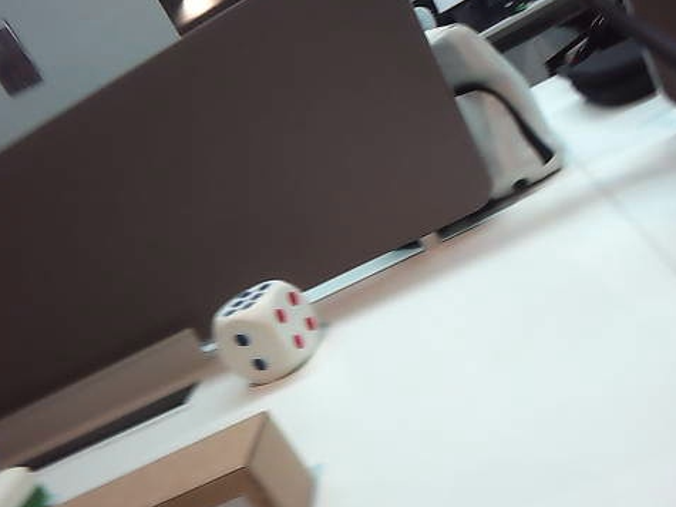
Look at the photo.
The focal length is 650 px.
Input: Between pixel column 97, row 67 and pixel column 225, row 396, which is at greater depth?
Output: pixel column 97, row 67
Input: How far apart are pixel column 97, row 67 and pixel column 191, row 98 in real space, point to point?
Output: around 186.8 centimeters
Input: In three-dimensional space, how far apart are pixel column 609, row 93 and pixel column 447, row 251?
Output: around 37.9 centimeters
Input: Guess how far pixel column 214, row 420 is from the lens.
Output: around 66.3 centimeters
